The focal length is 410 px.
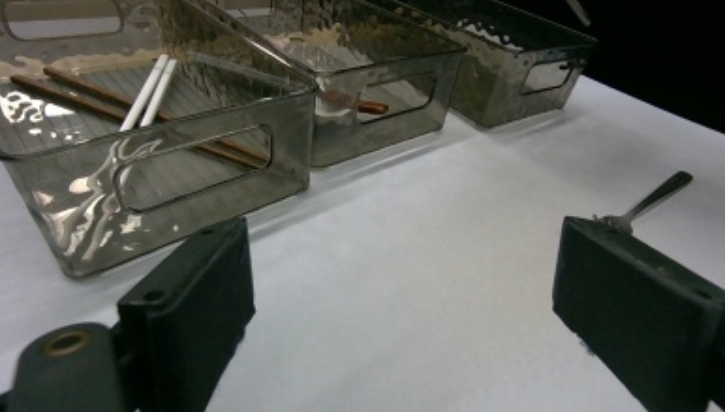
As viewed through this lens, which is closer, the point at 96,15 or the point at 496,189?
the point at 496,189

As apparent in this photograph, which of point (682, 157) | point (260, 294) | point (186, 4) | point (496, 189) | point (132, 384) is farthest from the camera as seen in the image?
point (682, 157)

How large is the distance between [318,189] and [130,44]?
0.257 m

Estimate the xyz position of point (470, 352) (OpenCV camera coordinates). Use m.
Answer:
(0.056, 0.075, 0.207)

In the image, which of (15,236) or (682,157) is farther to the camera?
(682,157)

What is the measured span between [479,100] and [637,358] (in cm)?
34.3

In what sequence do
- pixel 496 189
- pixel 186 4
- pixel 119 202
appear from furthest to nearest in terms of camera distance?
pixel 186 4 → pixel 496 189 → pixel 119 202

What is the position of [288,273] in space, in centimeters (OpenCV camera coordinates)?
(-4.2, 3.8, 23.1)

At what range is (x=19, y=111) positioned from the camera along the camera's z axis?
12.32 inches

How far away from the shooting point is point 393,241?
0.262 meters

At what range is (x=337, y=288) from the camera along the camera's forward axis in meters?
0.227

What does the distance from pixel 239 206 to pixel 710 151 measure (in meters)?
0.496

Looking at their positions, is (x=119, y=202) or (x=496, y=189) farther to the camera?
(x=496, y=189)

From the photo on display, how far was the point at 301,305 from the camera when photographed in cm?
21.6

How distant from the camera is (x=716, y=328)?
62 millimetres

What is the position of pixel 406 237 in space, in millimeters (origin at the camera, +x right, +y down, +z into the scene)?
(29, 21, 267)

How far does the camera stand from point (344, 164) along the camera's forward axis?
1.051 feet

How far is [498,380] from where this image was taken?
0.197m

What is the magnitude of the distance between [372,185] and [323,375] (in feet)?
0.498

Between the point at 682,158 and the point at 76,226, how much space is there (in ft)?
1.697

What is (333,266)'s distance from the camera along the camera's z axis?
24.0cm

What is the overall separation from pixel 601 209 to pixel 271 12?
0.413 meters

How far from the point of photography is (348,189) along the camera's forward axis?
0.298m
